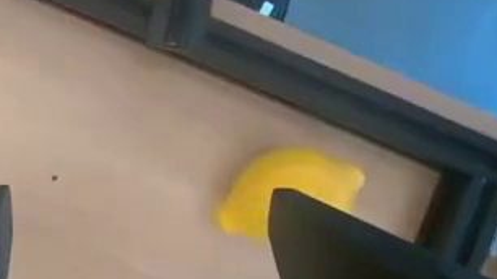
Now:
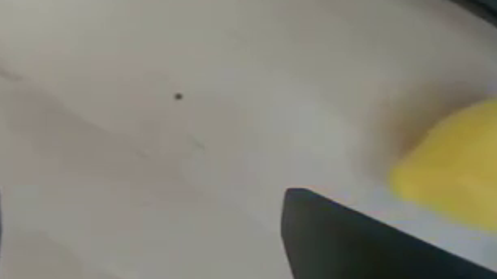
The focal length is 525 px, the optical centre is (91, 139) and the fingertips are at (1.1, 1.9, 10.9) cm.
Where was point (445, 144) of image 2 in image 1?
[251, 185]
